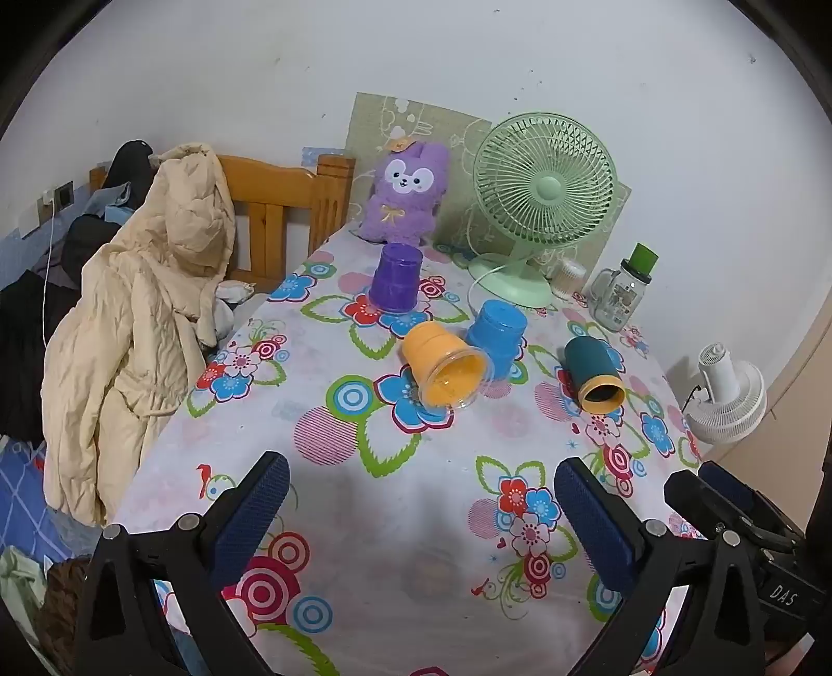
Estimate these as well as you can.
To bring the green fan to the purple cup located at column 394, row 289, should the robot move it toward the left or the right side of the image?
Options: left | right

left

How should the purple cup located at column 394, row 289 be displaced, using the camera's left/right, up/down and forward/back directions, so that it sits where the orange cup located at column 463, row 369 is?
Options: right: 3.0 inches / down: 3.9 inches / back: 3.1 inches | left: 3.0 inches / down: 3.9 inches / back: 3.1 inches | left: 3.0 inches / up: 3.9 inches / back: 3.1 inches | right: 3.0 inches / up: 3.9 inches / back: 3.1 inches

right: 3.0 inches / down: 3.9 inches / back: 3.1 inches

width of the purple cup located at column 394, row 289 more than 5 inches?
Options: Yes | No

No

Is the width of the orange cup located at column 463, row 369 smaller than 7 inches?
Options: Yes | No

Yes

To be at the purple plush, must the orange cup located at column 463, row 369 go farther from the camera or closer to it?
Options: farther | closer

farther

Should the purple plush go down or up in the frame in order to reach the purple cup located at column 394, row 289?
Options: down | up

down

